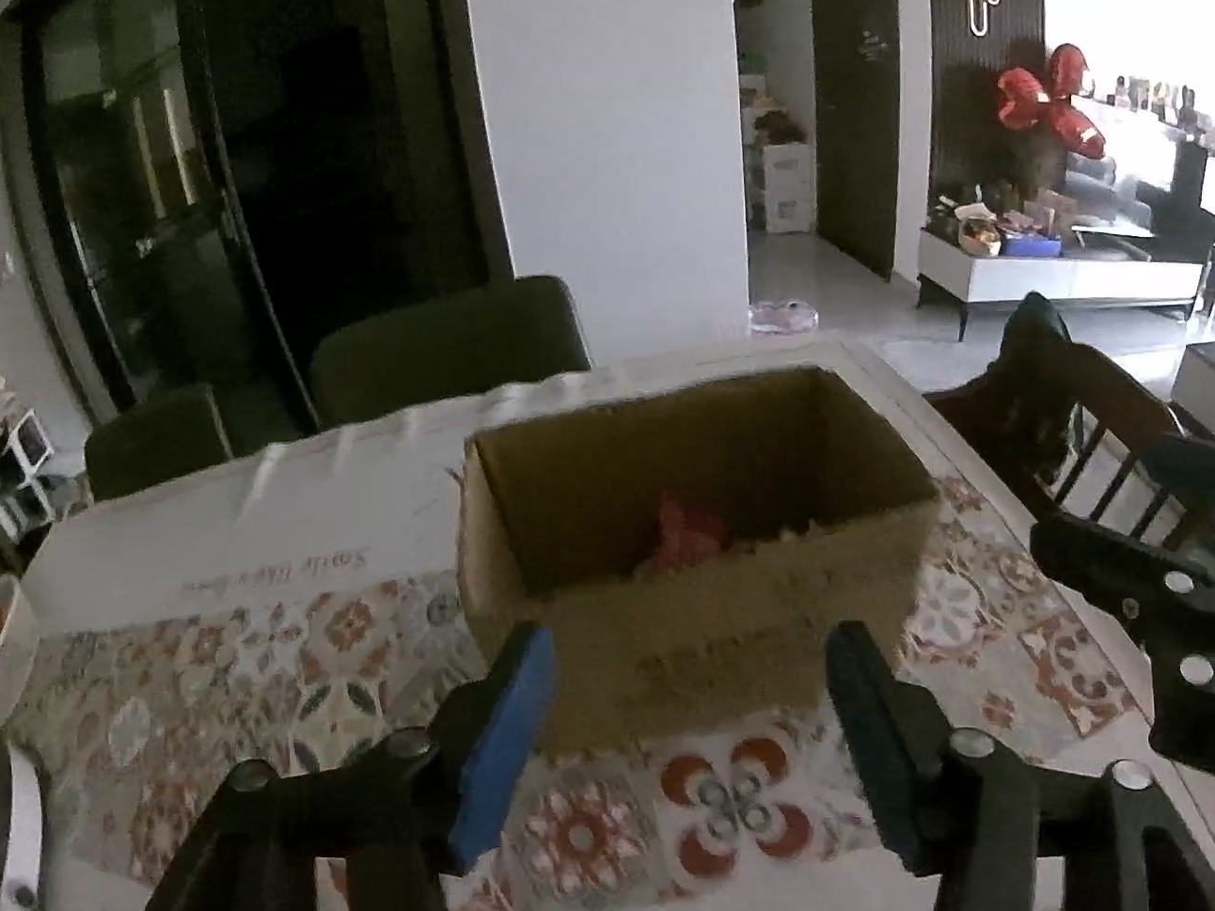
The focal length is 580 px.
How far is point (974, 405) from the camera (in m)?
0.667
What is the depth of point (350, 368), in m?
0.649
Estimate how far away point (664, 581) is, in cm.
24.0
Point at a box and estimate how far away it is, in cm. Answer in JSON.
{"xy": [828, 501], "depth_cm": 41.2}
